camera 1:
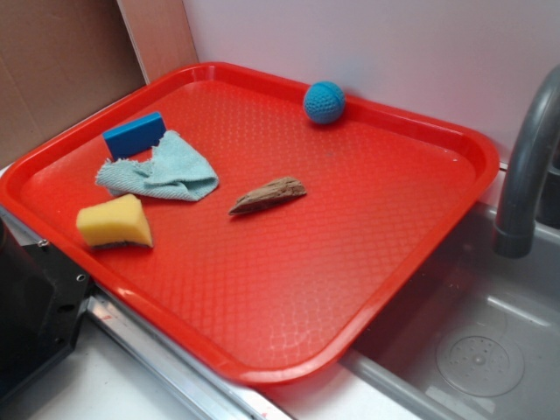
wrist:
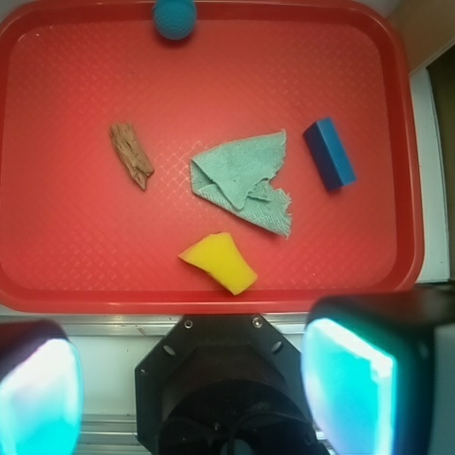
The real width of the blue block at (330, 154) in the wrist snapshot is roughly 2.7 centimetres.
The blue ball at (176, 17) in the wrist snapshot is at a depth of 27.0 centimetres.
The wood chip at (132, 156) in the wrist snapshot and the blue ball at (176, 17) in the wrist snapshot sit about 13.1 centimetres from each other.
